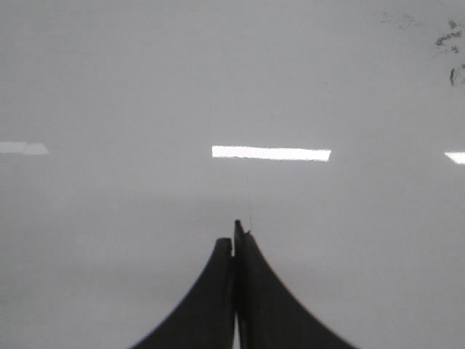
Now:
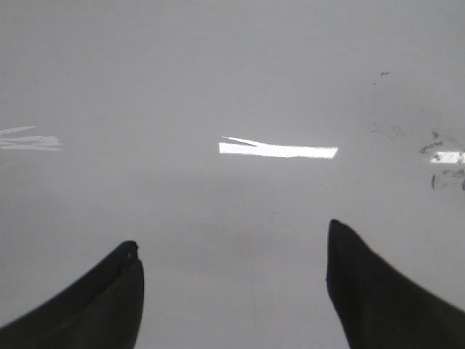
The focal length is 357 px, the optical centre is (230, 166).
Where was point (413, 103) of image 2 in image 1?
out of view
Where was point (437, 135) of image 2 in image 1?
[454, 25]
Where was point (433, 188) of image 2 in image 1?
[452, 85]
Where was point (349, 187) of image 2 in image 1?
[357, 85]
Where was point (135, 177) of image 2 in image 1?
[111, 79]
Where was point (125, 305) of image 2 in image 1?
on the gripper
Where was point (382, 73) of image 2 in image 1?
out of view
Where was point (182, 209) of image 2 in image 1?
[165, 114]
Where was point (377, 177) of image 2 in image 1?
[389, 73]
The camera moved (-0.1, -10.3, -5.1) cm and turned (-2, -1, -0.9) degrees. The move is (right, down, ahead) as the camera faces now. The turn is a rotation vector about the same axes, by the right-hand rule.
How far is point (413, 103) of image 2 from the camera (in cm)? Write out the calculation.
In image 1: out of view, so can't triangulate
Depth ≈ 36.6 cm
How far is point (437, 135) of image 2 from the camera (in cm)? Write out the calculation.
In image 1: (454, 25)
Lens distortion: small
Corrected for the turn = (454, 25) rotated by (2, 1, 0.9) degrees = (468, 12)
Shift in y = 12 - 135 = -123 px
Pixels from centre = 12 - 166 = -154 px
Depth = (focal length * move down - pixels from centre * move ahead) / shift = (357 * (-10.3) - (-154) * (-5.1)) / (-123) = (-3677.1 - 785.4) / (-123) = -4462.5 / (-123) = 36.3 cm
